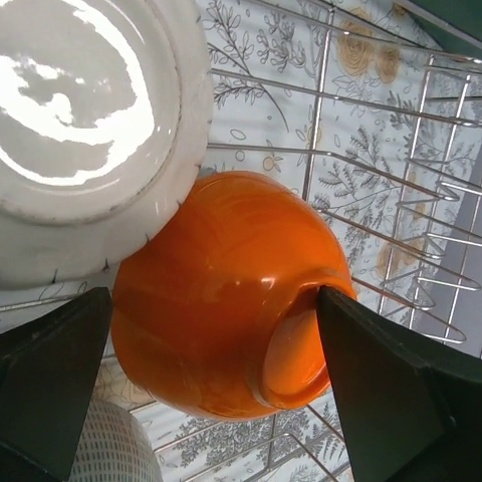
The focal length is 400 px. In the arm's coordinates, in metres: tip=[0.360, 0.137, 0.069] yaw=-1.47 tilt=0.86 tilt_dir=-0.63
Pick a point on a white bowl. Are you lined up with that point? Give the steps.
White bowl: pixel (53, 117)
Going straight down, the gripper lands at: (212, 296)
Offset right in the picture ≈ -0.058 m
Offset up in the picture ≈ 0.062 m
Picture right, in the arm's axes = (cos(yaw), sin(yaw)) = (cos(-1.47), sin(-1.47)) = (0.101, -0.995)
Picture up, in the arm's axes = (-sin(yaw), cos(yaw)) = (0.995, 0.101)
Move = offset right × picture right + offset up × picture up = -0.058 × (0.101, -0.995) + 0.062 × (0.995, 0.101) = (0.056, 0.064) m
New position = tip + move = (0.360, 0.137) + (0.056, 0.064) = (0.416, 0.201) m
Distance to move = √(0.056² + 0.064²) = 0.085 m
Lined up (within 0.02 m)? 0.085 ≥ 0.02, so no
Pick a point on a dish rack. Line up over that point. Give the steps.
Dish rack: pixel (281, 446)
Going straight down, the gripper lands at: (212, 296)
Offset right in the picture ≈ 0.116 m
Offset up in the picture ≈ -0.182 m
Picture right, in the arm's axes = (cos(yaw), sin(yaw)) = (cos(-1.47), sin(-1.47)) = (0.101, -0.995)
Picture up, in the arm's axes = (-sin(yaw), cos(yaw)) = (0.995, 0.101)
Move = offset right × picture right + offset up × picture up = 0.116 × (0.101, -0.995) + (-0.182) × (0.995, 0.101) = (-0.169, -0.134) m
New position = tip + move = (0.360, 0.137) + (-0.169, -0.134) = (0.191, 0.003) m
Distance to move = √((-0.169)² + (-0.134)²) = 0.216 m
Already lined up (within 0.02 m)? 0.216 ≥ 0.02, so no
